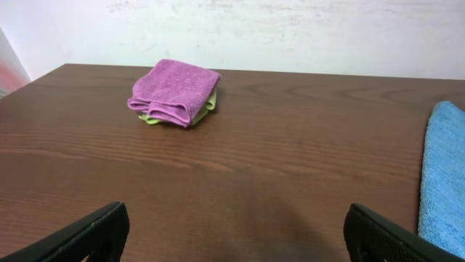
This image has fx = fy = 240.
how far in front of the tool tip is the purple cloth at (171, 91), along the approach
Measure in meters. 0.315 m.
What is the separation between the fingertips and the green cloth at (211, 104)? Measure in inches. approx 13.3 in
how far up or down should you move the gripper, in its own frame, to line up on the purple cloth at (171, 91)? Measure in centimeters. Move 4.2 cm down.
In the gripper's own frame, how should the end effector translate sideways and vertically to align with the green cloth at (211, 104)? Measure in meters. Move the gripper 0.042 m left and 0.070 m down.
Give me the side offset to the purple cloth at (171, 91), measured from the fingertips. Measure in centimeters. It comes to 10.6 cm left.
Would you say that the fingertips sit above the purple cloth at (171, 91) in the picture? No.
